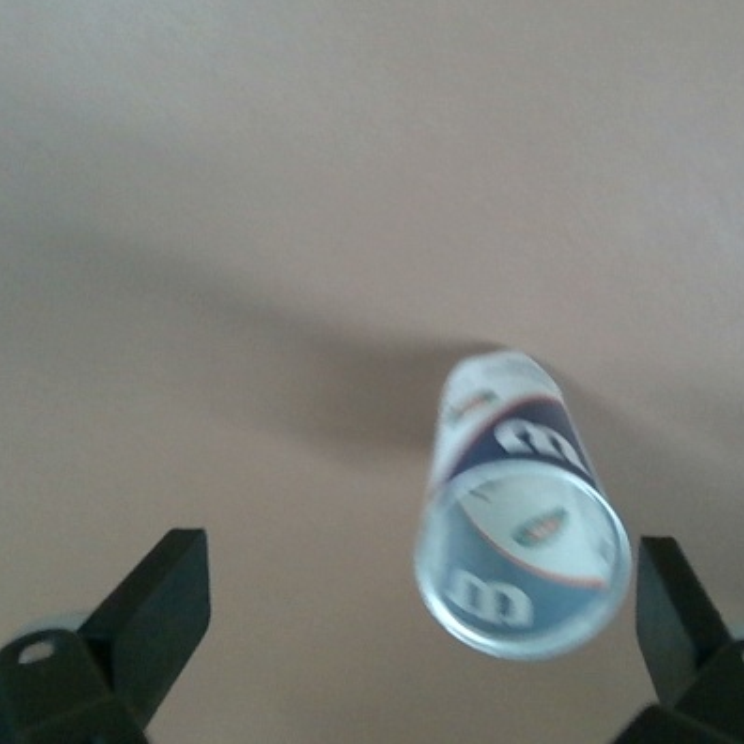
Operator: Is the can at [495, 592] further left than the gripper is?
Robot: no
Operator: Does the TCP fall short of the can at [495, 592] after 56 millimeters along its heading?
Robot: yes
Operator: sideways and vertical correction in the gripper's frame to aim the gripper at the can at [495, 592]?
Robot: 21 millimeters right and 72 millimeters down
